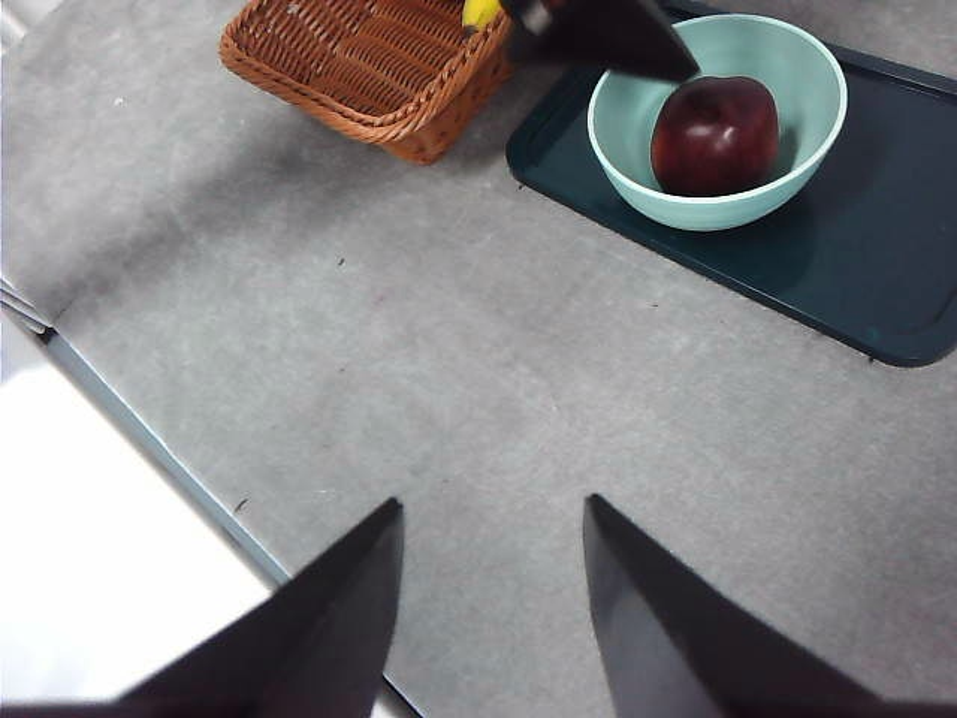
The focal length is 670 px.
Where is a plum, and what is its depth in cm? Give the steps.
Pixel: (715, 135)
Endpoints: (652, 136), (778, 136)
Size in the image = 778 - 652 = 126 px
Actual size: about 5.9 cm
Distance from the camera = focal length * actual size / size in the image = 670 * 5.9 / 126 = 31.4 cm
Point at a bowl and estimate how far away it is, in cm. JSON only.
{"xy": [806, 89], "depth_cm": 34.0}
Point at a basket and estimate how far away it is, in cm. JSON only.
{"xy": [359, 59], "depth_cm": 49.4}
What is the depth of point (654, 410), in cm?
33.2
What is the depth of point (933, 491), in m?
0.285
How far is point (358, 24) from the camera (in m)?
0.510
